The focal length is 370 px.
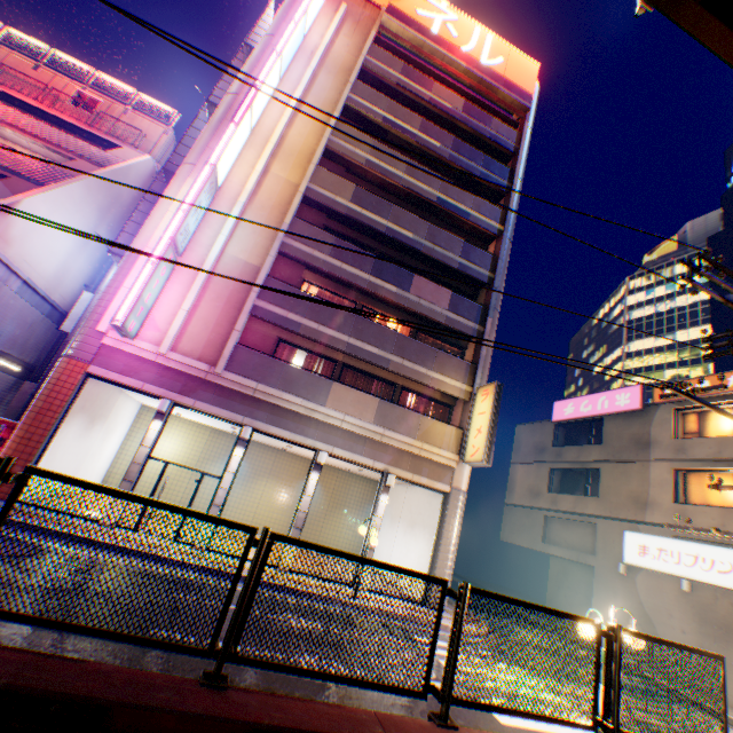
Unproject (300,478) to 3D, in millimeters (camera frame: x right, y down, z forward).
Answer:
(-3700, 6275, 20594)

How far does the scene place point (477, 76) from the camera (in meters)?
21.7

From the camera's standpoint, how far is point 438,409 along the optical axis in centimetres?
1767

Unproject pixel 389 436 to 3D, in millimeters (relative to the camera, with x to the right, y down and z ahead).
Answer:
(948, 2845, 14805)

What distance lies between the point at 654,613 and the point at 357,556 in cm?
1910

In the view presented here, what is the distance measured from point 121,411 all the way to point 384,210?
15353 mm

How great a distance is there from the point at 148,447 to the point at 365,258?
11.3 metres

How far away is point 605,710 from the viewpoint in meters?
4.54

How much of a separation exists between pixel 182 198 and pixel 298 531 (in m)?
13.4

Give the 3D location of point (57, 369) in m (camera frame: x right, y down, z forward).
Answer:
(-10.15, 0.09, 12.05)

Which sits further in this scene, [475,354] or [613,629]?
[475,354]

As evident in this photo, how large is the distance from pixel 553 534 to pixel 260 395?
64.7ft

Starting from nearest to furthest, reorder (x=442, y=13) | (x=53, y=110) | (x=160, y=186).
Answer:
1. (x=160, y=186)
2. (x=53, y=110)
3. (x=442, y=13)

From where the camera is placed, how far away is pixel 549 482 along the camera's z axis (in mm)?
23734

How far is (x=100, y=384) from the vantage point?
44.3 feet

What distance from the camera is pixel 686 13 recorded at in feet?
14.8

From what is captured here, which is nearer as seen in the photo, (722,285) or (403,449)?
(722,285)

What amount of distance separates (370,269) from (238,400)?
800 cm

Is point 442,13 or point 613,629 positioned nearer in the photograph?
point 613,629

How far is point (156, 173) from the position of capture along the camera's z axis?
2116cm

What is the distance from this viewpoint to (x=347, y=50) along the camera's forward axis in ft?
64.5

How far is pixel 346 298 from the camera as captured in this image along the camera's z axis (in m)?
17.4

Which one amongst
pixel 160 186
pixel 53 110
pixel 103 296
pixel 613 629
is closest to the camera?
pixel 613 629
